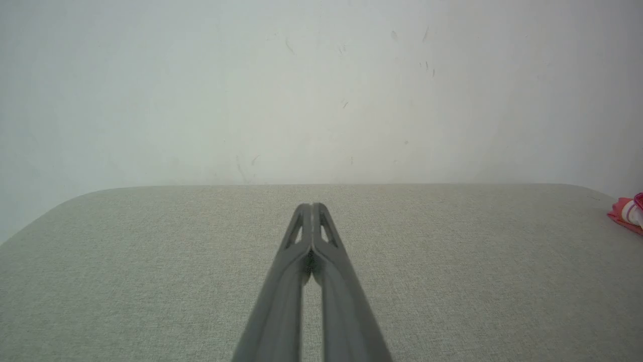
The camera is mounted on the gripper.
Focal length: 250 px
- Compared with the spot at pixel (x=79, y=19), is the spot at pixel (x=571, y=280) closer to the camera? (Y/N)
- Y
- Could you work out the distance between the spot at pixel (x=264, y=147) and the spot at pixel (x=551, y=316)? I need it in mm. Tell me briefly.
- 530mm or so.
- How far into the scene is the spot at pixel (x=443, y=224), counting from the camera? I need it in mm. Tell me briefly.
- 337mm, roughly.
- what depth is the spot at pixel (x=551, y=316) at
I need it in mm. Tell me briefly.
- About 216mm.
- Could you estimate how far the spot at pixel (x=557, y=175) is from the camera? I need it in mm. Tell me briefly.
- Roughly 671mm from the viewpoint.
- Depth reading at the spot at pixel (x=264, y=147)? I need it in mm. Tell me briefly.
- Roughly 573mm.
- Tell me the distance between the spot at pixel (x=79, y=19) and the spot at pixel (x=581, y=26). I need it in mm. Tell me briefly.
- Around 1021mm.
